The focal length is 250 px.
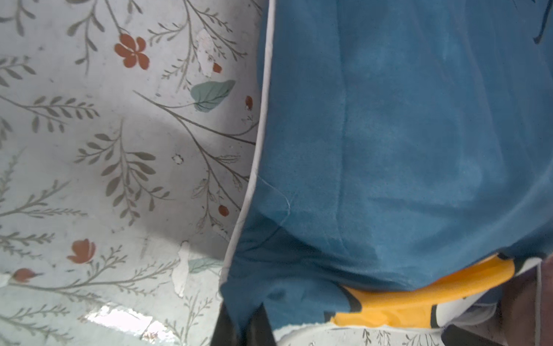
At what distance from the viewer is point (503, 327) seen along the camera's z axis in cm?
35.9

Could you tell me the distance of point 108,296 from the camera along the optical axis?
12.9 centimetres

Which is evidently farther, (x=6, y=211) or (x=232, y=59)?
(x=232, y=59)

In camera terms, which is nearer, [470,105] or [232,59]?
[470,105]

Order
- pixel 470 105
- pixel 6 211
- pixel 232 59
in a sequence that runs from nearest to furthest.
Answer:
pixel 6 211
pixel 470 105
pixel 232 59

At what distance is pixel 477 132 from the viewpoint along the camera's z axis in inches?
5.68

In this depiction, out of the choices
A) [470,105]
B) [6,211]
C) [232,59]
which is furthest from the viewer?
[232,59]

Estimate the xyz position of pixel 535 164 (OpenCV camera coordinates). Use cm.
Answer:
(15.8, -0.5, 16.9)

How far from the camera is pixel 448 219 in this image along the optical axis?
13.8cm

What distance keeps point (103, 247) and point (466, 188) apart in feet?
0.638

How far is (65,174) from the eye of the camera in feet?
0.388

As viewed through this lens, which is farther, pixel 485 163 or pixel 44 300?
pixel 485 163

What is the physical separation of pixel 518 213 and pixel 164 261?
0.714 feet

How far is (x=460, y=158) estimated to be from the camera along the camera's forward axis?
0.440ft

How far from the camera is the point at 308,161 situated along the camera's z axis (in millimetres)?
125

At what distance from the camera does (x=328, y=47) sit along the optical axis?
0.414ft

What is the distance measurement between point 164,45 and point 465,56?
0.579 ft

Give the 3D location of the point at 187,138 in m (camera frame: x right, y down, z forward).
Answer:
(-0.057, -0.020, 0.151)

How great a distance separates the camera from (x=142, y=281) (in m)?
0.138

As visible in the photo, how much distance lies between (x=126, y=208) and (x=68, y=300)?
1.98 inches

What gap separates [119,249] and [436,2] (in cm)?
21.9

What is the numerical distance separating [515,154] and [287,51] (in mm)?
149

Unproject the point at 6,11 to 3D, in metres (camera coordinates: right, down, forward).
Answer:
(-0.130, -0.073, 0.105)
